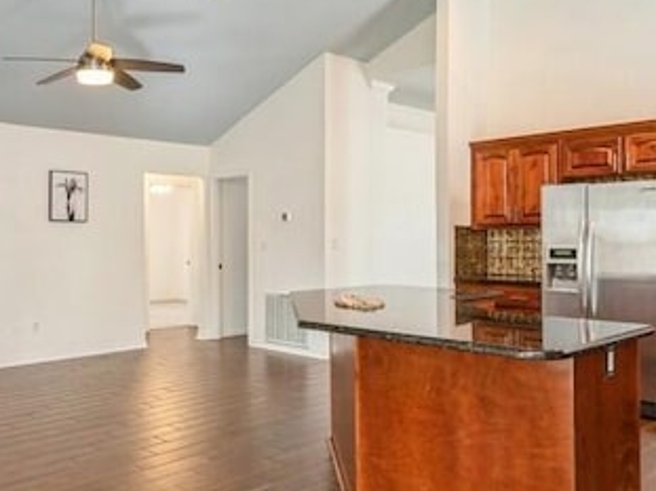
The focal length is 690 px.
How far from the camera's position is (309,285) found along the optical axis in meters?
7.71

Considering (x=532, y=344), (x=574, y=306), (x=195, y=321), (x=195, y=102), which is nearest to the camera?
(x=532, y=344)

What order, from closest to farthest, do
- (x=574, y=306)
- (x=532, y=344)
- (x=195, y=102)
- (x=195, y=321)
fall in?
(x=532, y=344) < (x=574, y=306) < (x=195, y=102) < (x=195, y=321)

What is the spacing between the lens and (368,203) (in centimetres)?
812

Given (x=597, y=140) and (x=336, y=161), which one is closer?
(x=597, y=140)

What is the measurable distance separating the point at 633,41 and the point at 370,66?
2905mm

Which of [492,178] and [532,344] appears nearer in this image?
[532,344]

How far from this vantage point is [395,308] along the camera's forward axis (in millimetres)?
3558

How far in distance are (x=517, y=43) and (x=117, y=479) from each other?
5207mm

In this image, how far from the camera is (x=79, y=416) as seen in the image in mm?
4855

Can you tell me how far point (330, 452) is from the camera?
419 cm

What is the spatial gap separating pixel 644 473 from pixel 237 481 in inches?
88.3

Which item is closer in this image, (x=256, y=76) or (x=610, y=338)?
(x=610, y=338)

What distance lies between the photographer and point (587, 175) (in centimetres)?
597

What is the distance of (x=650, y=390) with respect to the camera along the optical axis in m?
5.34

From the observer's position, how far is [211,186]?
28.9 feet

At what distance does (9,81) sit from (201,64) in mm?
1861

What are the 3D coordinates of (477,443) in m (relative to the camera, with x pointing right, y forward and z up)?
(0.55, 2.71, -0.75)

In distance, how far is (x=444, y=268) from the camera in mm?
6563

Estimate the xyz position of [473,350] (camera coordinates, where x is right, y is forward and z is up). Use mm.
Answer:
(482, 2468, -362)

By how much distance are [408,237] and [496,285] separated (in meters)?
3.37

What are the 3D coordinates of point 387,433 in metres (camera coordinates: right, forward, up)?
(0.24, 3.02, -0.80)

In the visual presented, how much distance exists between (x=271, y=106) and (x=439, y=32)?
2293mm
